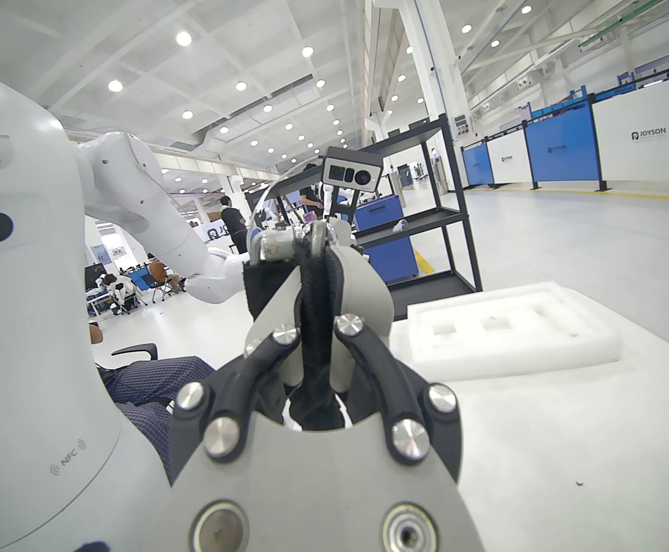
The camera sees the spot at pixel 148,39 at a depth of 11 ft.
The spot at pixel 388,114 appears at a camera distance of 20 ft.
The depth of the spot at pixel 330,42 is 15 ft.
In terms of distance to the camera, between the spot at pixel 488,277 and the white foam tray at 506,329 the larger belongs to the spot at pixel 488,277.
The spot at pixel 520,30 lies at roughly 15 ft from the camera.
Between the spot at pixel 530,315 and the spot at pixel 69,29, the one more in the foreground is the spot at pixel 530,315.
